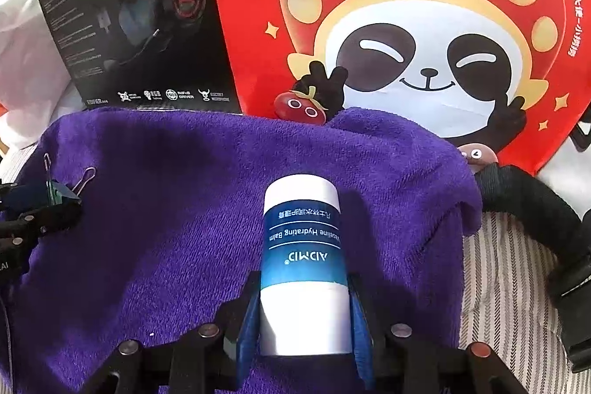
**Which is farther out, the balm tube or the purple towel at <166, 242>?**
purple towel

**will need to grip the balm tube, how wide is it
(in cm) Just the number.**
3.2

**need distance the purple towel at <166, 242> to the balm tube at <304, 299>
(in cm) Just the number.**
9.3

